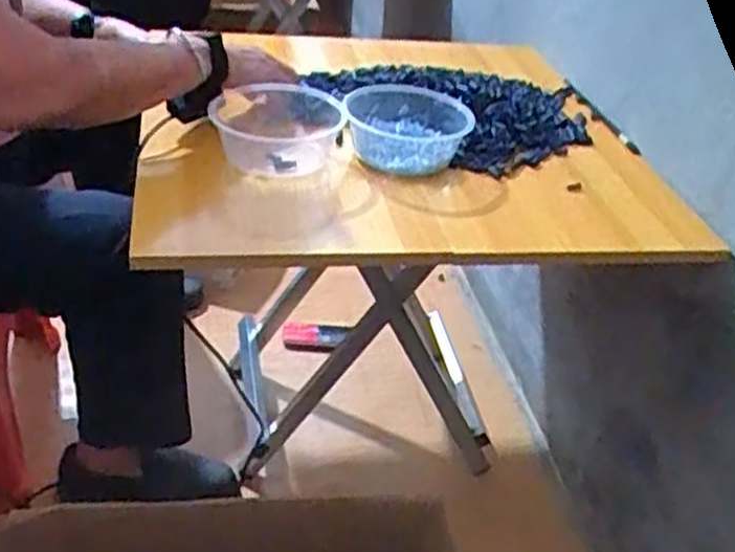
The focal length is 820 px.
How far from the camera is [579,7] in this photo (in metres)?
1.152

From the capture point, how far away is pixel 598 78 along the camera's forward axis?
3.684ft

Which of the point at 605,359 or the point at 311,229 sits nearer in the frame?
the point at 311,229

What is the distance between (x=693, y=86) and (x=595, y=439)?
0.513 metres

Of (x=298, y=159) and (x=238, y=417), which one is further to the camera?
(x=238, y=417)

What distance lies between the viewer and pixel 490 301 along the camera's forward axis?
5.008 ft

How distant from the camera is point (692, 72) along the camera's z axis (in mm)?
910

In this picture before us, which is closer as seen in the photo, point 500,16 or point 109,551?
point 109,551

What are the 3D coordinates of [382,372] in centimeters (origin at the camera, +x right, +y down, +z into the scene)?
(2.5, 16.1, 137.8)

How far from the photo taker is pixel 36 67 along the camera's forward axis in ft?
2.430

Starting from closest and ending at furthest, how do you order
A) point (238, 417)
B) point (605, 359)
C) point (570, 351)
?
point (605, 359), point (570, 351), point (238, 417)

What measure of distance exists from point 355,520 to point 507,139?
18.67 inches

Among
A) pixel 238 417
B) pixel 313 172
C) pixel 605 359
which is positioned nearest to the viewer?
pixel 313 172

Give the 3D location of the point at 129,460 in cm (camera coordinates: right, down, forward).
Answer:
(-32.4, 25.1, 112.1)

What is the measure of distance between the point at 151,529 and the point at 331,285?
53.8 cm

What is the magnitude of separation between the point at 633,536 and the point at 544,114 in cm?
54.8

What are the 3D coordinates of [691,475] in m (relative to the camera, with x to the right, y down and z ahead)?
(0.369, 0.226, 0.936)

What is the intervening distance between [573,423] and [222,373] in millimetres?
539

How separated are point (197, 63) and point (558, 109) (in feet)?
1.518

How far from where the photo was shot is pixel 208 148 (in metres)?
0.936

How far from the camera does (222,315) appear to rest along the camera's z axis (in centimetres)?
153.7

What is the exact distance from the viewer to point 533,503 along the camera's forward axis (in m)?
1.207

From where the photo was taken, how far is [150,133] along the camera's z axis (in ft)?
3.130
